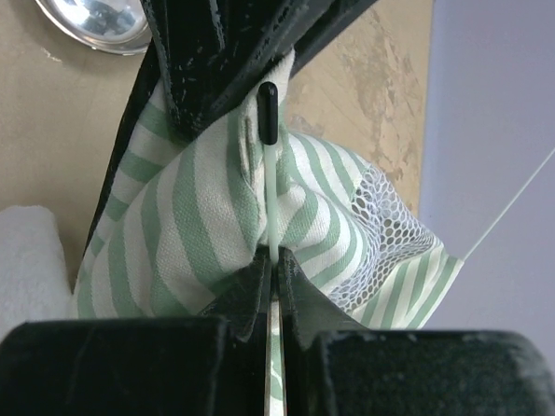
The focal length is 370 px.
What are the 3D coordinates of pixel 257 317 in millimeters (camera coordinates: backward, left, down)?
(-80, 4, 24)

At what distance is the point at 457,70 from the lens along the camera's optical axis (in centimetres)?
60.7

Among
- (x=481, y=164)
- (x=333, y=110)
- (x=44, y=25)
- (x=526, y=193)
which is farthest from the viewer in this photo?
(x=481, y=164)

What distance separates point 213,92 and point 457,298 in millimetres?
625

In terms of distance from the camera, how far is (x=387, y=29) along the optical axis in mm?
541

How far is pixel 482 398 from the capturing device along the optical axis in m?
0.029

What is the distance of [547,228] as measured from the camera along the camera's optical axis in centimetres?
51.3

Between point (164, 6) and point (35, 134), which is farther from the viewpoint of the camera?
point (35, 134)

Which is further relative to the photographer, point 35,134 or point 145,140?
point 35,134

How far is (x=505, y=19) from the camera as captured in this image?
0.553 m

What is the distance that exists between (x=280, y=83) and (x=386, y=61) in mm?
505

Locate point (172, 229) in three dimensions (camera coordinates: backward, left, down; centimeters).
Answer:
(-10.3, 2.9, 0.6)

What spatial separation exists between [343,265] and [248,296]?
0.211 ft

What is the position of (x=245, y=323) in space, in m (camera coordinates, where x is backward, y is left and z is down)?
(-0.077, 0.007, 0.024)

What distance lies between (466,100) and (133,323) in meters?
0.675

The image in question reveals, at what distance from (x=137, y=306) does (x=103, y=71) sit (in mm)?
268

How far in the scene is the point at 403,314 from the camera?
0.271 metres

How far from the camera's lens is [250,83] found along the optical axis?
4.00 inches

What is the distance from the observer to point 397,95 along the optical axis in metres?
0.568

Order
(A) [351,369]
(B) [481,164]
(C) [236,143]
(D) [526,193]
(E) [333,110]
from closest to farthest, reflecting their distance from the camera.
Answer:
(A) [351,369]
(C) [236,143]
(E) [333,110]
(D) [526,193]
(B) [481,164]

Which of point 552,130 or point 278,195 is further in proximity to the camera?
point 552,130

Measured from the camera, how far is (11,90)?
27.5cm

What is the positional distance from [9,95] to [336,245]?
280 millimetres
